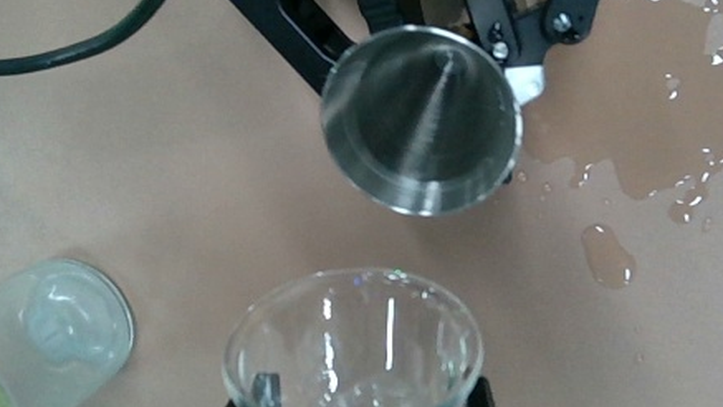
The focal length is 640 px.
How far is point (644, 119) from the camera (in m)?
0.263
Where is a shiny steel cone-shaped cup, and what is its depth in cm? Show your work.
Pixel: (419, 108)
Opposite edges: (337, 163), (505, 79)
Size in pixels = sqrt((505 - 337)**2 + (163 - 79)**2) = 188 px
Physical size ~ 4.8 cm
Depth = focal length * physical size / size in pixels = 640 * 4.8 / 188 = 16.3 cm
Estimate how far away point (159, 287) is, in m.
0.328
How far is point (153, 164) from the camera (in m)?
0.310
